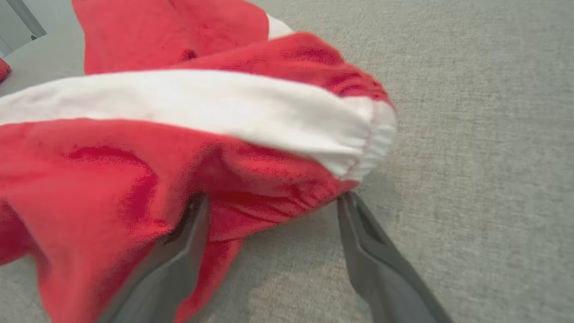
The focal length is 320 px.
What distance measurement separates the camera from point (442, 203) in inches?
4.65

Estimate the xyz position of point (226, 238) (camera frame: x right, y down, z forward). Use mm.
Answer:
(-20, 26, 107)

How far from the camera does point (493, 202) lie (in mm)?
114

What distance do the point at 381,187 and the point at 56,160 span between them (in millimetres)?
114

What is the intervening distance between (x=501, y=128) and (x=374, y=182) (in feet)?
0.18

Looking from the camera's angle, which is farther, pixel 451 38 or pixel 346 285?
pixel 451 38

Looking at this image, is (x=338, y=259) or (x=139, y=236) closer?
(x=139, y=236)

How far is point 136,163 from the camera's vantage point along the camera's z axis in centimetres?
8.9

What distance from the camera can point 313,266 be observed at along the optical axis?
0.368 ft

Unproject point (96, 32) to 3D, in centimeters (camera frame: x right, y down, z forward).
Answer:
(-7.6, -5.1, 12.4)

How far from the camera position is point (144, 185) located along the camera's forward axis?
0.282 feet

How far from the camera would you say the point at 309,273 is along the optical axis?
0.363 feet

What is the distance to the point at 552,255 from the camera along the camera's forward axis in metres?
0.10

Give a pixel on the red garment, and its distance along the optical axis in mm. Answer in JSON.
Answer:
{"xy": [105, 177], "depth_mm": 88}

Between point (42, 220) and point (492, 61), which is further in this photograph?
point (492, 61)

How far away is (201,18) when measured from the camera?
13.5cm

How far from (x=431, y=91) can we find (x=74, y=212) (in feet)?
0.51
